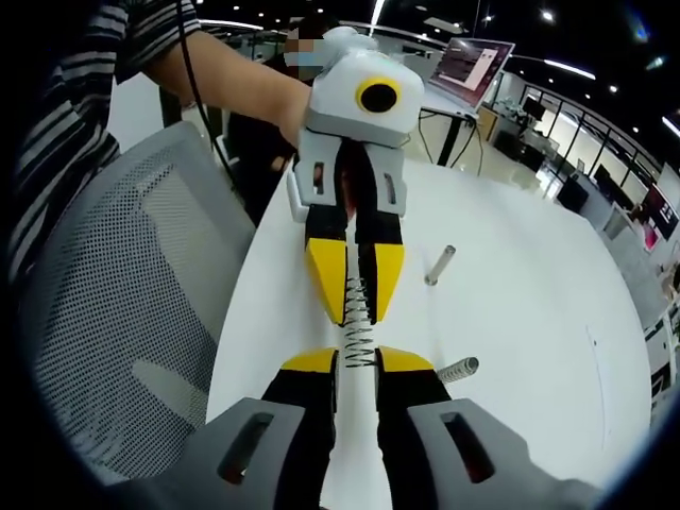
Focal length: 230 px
Query: The spot at pixel [300, 272] nearer to the lens than the spot at pixel [316, 260]?
Result: No
Query: Tell me the depth offset from the spot at pixel [449, 373] to the spot at pixel [408, 189]. Tell me briefly.
Result: Just about 0.238 m.
Query: The spot at pixel [473, 218] or the spot at pixel [412, 245], farther from camera? Tell me briefly.
Result: Probably the spot at pixel [473, 218].
Query: What is the Euclidean distance between the spot at pixel [449, 373] and the spot at pixel [182, 132]? Tell me briefly.
Result: ~0.346 m
Query: What depth would a depth sensor at the camera report for the spot at pixel [182, 132]? Tell me briefly.
Result: The depth is 0.161 m.
Query: Q: distance between the spot at pixel [408, 189] and the spot at pixel [473, 218]? Tell me briefly.
Result: About 0.134 m.
